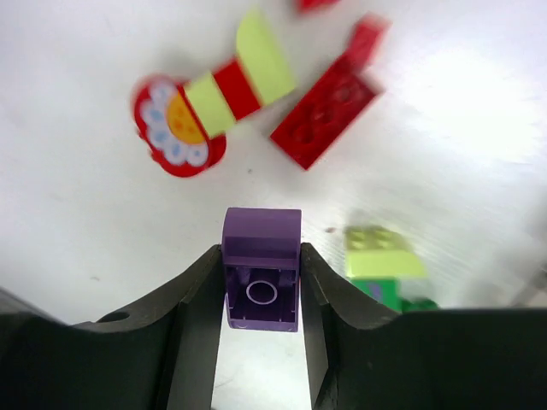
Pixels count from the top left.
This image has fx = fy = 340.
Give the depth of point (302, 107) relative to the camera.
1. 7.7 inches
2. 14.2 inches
1
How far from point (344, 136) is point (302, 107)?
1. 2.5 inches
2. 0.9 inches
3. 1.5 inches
3
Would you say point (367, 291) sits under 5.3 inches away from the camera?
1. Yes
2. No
2
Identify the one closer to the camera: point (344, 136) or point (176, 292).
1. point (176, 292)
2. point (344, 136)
1
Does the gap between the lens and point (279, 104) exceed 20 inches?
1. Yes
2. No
2
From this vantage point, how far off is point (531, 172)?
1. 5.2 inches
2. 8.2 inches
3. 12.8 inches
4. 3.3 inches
2
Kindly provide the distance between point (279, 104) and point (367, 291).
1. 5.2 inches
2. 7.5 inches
1
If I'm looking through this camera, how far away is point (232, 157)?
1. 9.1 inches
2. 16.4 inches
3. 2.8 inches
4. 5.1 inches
1
